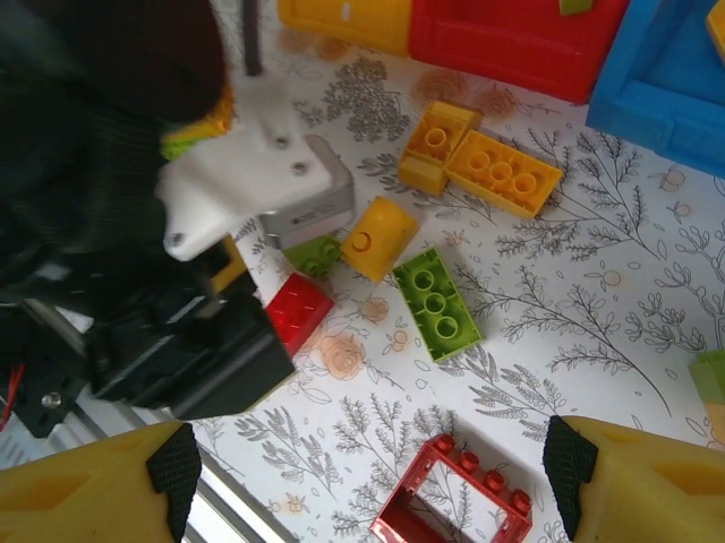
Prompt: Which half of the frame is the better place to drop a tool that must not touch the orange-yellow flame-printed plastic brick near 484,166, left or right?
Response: Left.

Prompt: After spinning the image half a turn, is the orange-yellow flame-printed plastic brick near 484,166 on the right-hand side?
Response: No.

